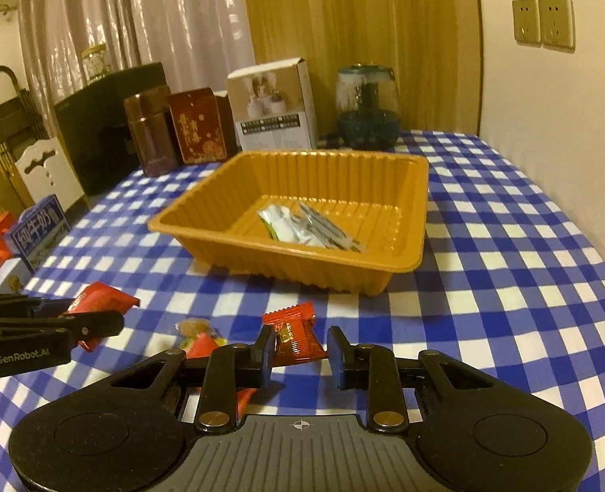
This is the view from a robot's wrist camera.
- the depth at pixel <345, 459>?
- 1.8in
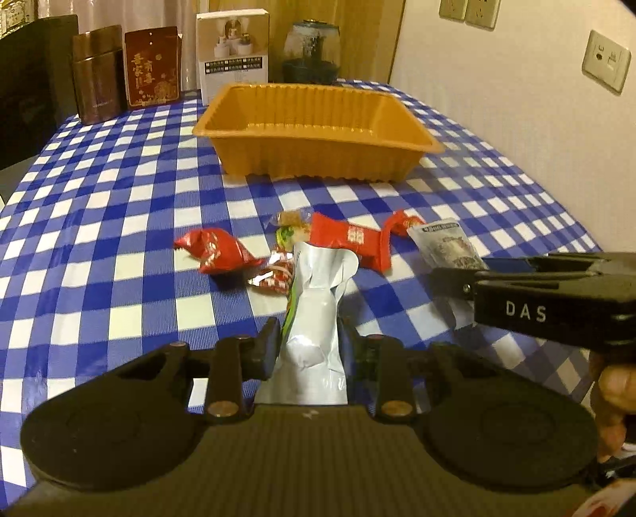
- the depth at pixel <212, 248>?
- 8.0in
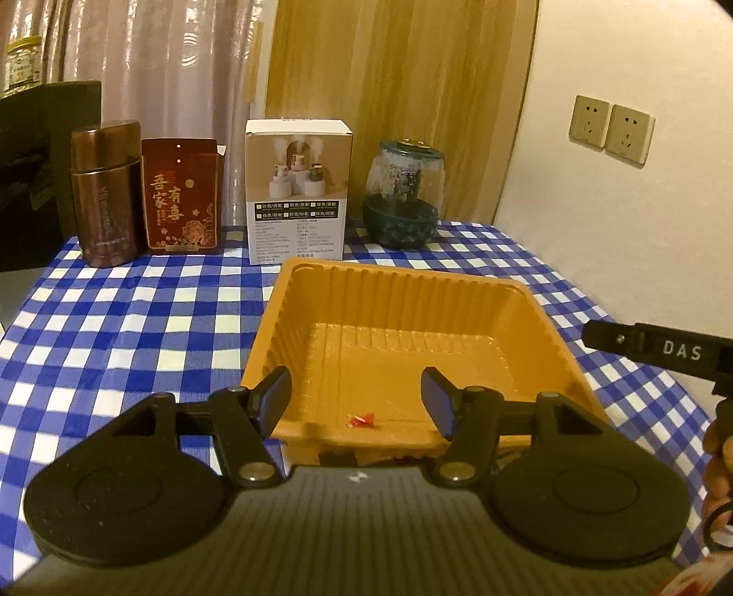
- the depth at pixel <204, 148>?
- 14.8in
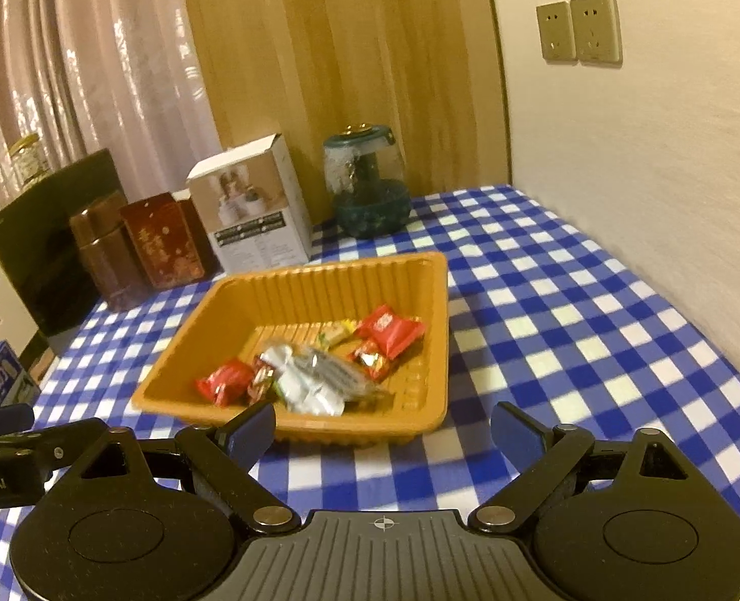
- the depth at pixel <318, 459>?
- 11.2in
